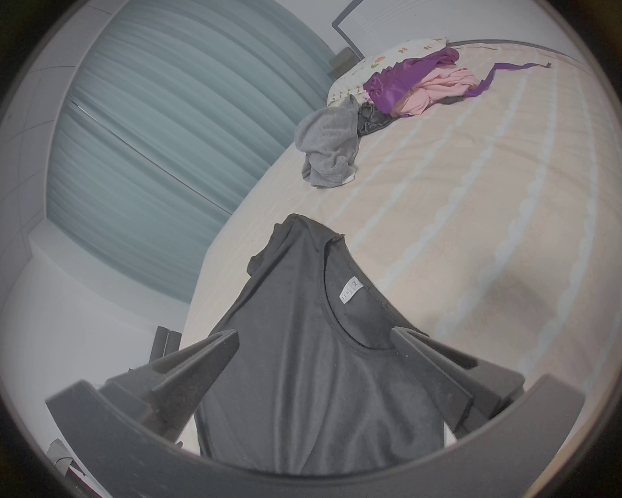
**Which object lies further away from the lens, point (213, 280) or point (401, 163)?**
point (213, 280)

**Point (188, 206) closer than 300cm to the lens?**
yes

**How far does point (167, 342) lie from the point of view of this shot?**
roughly 150.9cm

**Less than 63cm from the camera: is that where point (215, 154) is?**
no

